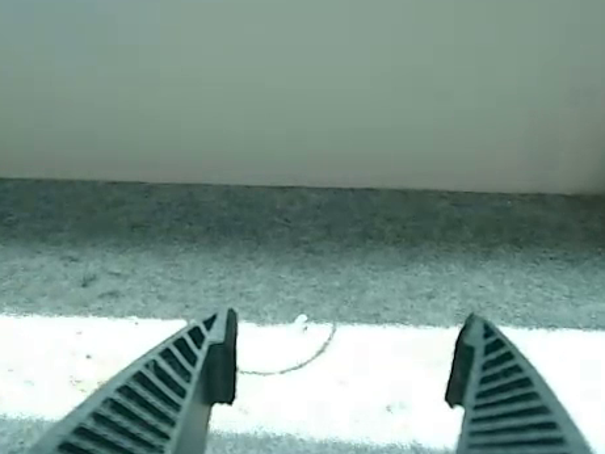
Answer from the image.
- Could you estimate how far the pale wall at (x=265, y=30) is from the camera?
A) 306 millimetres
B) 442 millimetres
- B
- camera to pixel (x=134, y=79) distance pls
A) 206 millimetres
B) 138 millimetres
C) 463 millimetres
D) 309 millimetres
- C
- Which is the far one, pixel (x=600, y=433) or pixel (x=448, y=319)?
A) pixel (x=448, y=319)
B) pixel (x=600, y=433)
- A
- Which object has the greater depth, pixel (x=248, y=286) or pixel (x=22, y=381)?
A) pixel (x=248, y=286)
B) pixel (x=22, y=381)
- A
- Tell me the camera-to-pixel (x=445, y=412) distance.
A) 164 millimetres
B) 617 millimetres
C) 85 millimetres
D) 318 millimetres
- D
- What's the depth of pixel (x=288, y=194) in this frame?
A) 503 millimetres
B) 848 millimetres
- A
